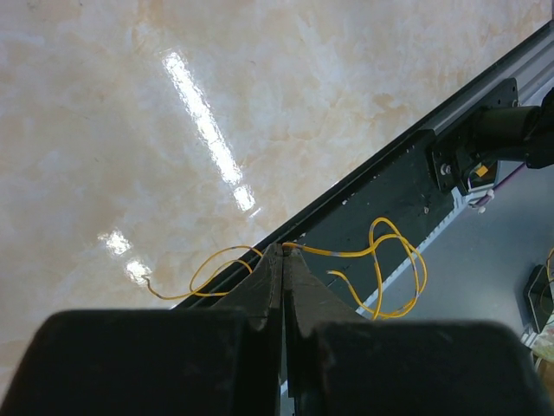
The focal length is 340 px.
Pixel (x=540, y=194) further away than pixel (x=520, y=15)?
Yep.
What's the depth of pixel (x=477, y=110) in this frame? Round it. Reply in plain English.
Pixel (x=477, y=110) sits about 41 cm away.
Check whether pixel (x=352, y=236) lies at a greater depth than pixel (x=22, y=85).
Yep.
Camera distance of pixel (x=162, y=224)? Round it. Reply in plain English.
Around 23 cm.
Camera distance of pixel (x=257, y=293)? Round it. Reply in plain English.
About 9 cm.
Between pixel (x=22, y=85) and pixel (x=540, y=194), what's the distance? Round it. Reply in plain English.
Close to 72 cm.
